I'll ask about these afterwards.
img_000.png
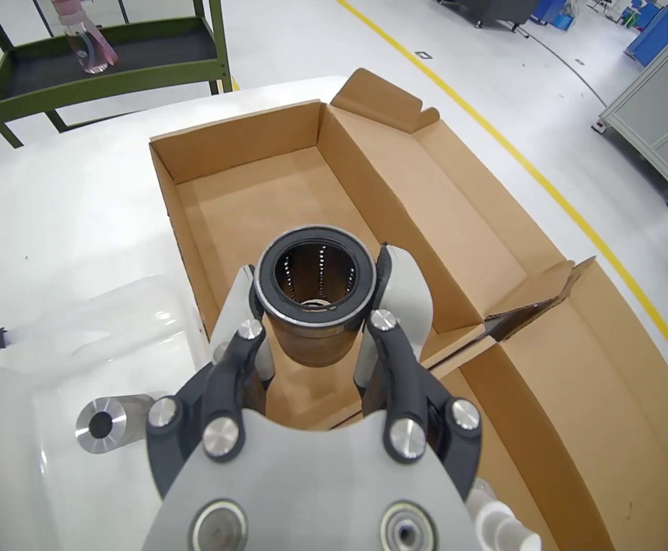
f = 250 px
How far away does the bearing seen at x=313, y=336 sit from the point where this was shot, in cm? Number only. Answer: 10.3
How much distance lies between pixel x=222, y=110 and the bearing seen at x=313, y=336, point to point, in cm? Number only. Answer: 42.1
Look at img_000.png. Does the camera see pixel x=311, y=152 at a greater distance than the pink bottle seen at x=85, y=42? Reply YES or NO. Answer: NO
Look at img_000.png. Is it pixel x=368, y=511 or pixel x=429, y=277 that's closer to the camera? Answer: pixel x=368, y=511
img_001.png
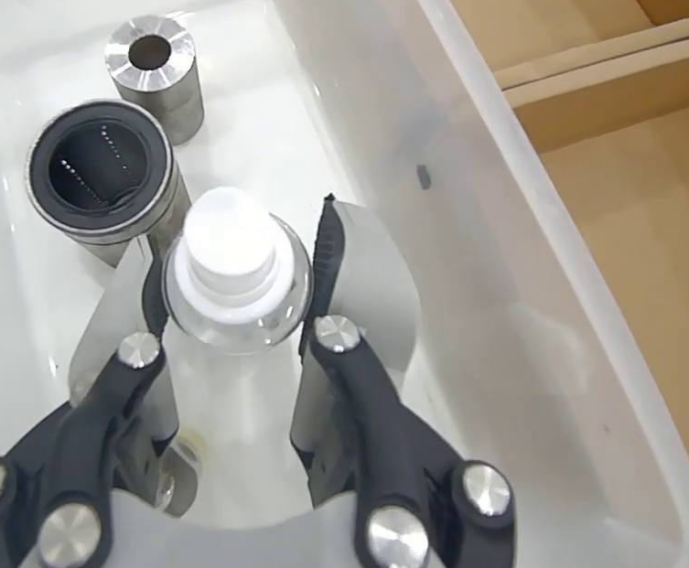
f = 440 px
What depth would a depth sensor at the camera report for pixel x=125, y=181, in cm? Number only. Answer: 18.6
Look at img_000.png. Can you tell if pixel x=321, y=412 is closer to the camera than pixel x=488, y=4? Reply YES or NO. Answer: YES
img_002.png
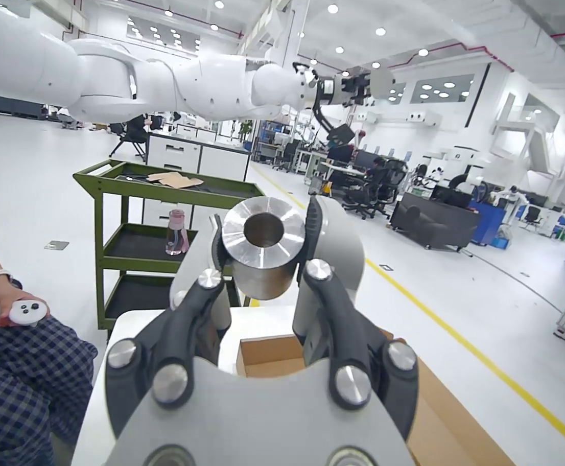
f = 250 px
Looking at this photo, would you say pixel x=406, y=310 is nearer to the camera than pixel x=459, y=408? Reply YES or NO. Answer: NO
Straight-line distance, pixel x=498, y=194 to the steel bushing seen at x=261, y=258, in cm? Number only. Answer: 508.4
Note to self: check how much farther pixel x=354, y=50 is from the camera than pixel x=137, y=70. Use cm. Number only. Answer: 497.3
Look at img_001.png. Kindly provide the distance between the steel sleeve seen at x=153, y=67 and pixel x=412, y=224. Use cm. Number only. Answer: 12.9
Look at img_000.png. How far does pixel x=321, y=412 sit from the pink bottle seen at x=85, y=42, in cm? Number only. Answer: 114.2
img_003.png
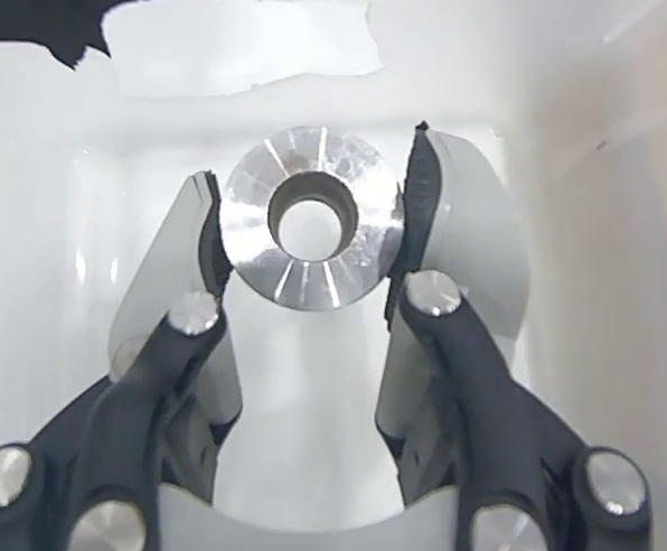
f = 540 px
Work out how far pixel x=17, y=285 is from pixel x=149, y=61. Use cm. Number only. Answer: 9.4
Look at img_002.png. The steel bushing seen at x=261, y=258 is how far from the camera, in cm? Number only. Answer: 10.7
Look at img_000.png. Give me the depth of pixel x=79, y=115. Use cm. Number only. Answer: 116.0
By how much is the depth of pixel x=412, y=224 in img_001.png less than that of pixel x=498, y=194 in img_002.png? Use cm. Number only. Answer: 359.4
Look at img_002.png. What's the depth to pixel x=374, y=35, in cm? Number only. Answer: 455.9
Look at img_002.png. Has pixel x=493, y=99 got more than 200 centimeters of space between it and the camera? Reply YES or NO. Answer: YES
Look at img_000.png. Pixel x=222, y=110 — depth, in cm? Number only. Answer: 38.3
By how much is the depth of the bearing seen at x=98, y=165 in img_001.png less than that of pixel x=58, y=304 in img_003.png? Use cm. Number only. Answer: 3.3
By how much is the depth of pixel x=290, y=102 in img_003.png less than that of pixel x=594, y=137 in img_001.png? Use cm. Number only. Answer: 7.3
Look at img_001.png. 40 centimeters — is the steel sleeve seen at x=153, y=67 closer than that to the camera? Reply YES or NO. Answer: YES
